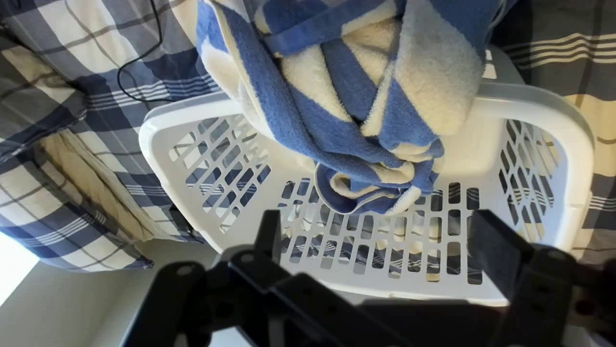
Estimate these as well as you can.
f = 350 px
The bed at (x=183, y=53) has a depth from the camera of 677 mm.
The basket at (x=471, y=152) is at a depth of 652 mm.
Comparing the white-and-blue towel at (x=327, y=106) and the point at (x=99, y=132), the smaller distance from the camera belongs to the white-and-blue towel at (x=327, y=106).
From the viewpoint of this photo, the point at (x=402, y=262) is 649 mm away.
